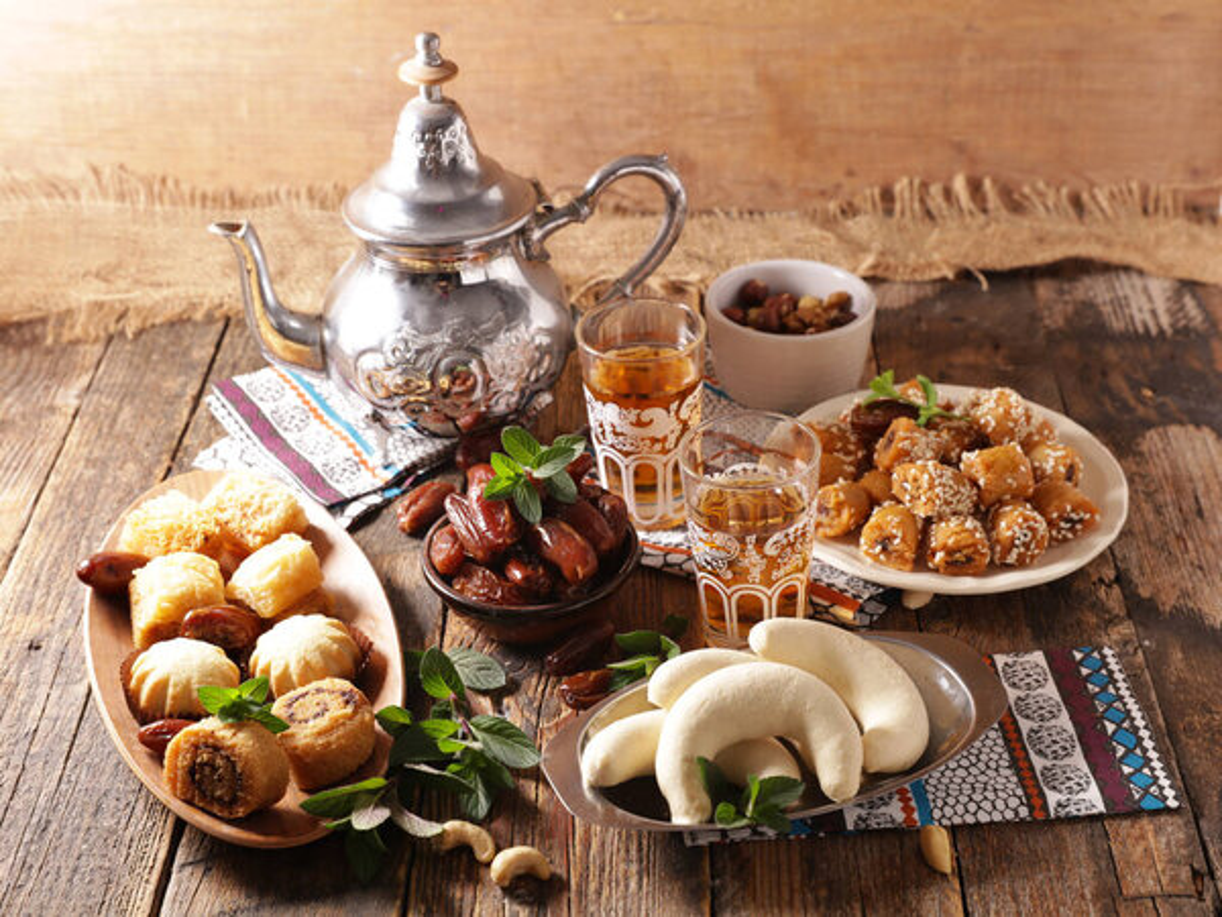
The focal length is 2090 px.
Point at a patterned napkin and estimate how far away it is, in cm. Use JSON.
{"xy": [1027, 757], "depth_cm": 92.9}
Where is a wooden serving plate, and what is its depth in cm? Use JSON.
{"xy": [349, 606], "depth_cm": 102.6}
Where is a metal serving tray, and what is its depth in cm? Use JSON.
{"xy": [917, 653], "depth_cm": 92.4}
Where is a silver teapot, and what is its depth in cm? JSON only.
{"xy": [442, 274], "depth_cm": 110.2}
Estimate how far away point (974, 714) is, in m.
0.895
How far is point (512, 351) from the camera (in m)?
1.126
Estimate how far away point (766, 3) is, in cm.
147.7
